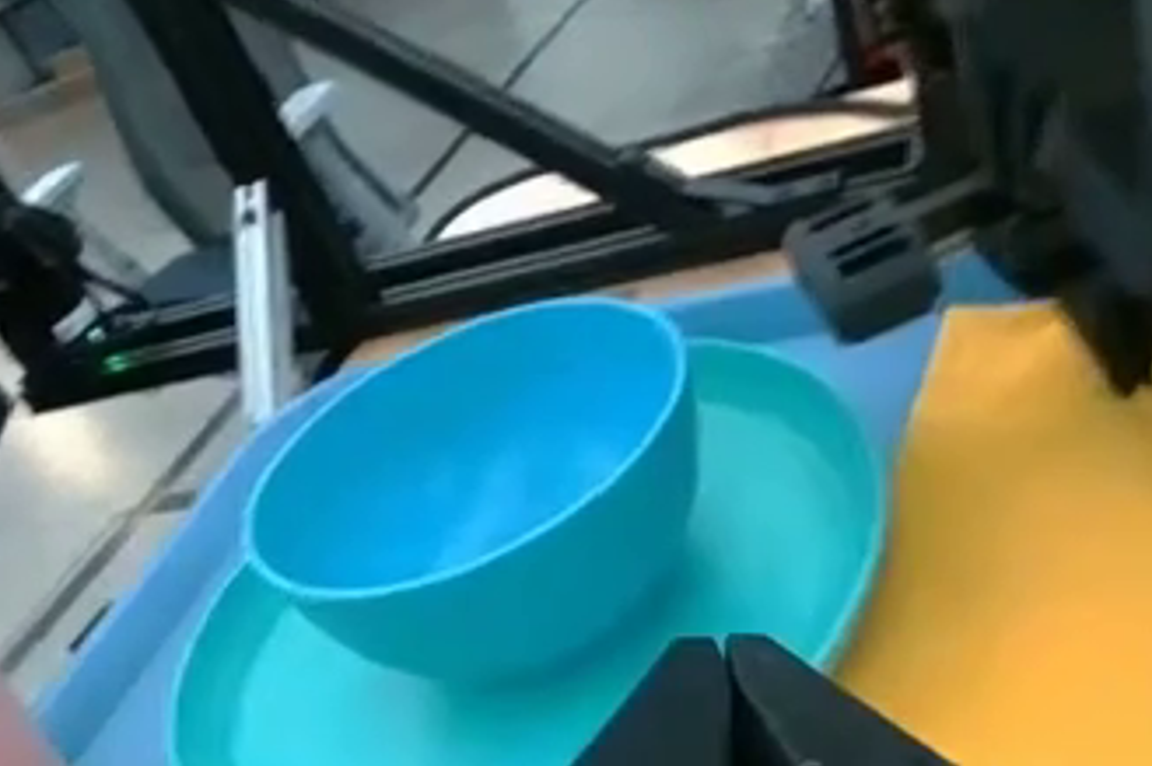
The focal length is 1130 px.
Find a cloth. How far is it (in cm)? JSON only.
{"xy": [1083, 641], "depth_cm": 29.6}
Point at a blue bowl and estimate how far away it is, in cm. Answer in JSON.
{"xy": [470, 508], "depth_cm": 40.8}
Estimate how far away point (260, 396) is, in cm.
59.7
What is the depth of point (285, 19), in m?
0.544
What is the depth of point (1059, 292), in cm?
33.9
